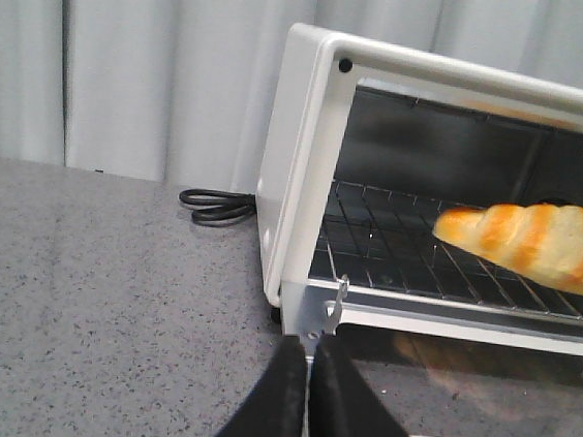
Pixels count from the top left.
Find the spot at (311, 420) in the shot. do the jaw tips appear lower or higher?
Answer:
higher
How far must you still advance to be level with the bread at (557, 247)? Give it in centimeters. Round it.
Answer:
21 cm
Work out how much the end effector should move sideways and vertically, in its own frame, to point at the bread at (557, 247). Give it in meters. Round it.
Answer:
right 0.16 m / down 0.06 m
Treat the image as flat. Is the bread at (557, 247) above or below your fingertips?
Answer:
above
